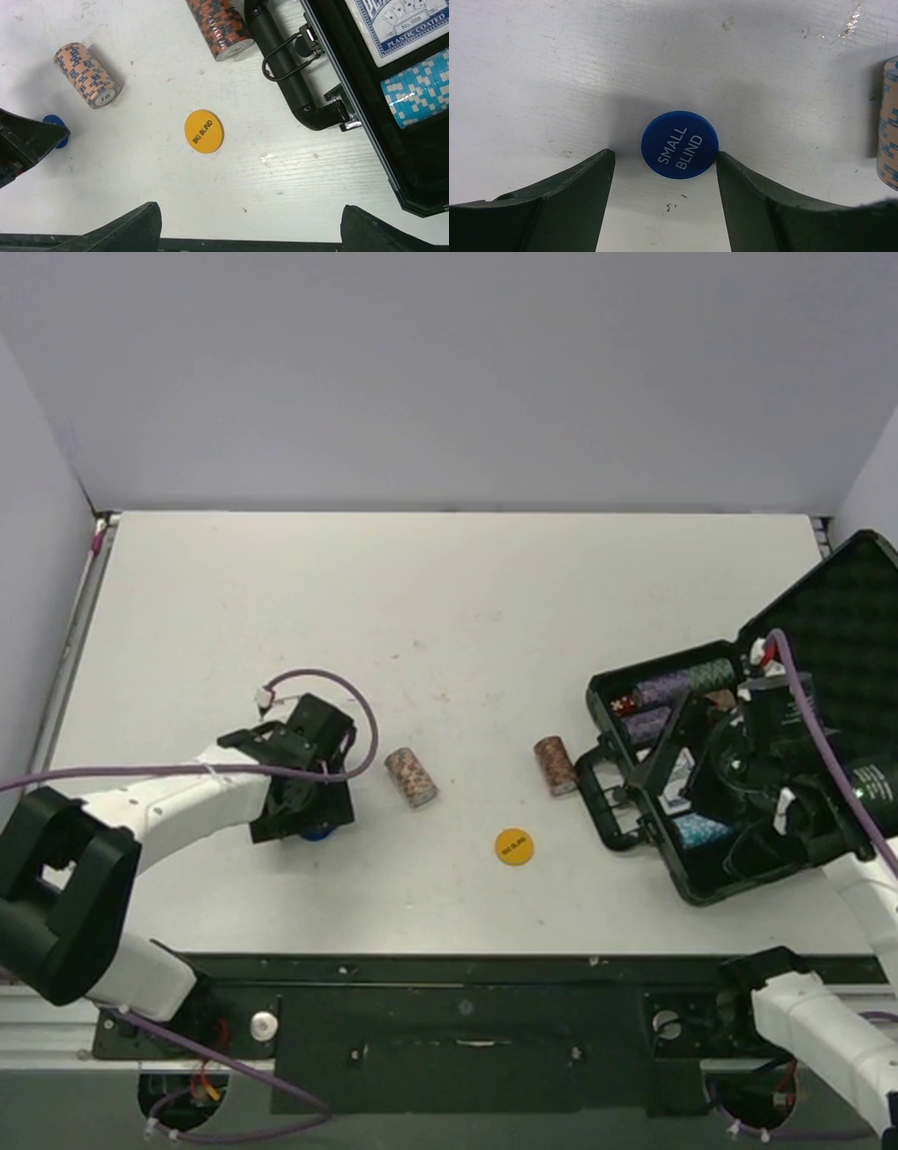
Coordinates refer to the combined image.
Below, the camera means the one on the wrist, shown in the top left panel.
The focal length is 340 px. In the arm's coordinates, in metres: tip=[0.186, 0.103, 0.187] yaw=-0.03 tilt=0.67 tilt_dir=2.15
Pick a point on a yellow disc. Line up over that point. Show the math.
Yellow disc: pixel (203, 131)
Spot straight below the gripper: (335, 127)
Offset right in the picture: about -0.141 m
Offset up in the picture: about -0.016 m
Picture right, in the arm's axes = (cos(yaw), sin(yaw)) = (cos(-0.03), sin(-0.03)) = (1.000, -0.030)
Picture up, in the arm's axes = (-sin(yaw), cos(yaw)) = (0.030, 1.000)
Move = offset right * picture right + offset up * picture up = -0.141 * (1.000, -0.030) + (-0.016) * (0.030, 1.000) = (-0.141, -0.012) m
New position = tip + move = (0.186, 0.103) + (-0.141, -0.012) = (0.045, 0.091) m
Distance to move = sqrt((-0.141)^2 + (-0.012)^2) = 0.142 m
Lined up before the move (within 0.02 m)? 0.142 >= 0.02, so no
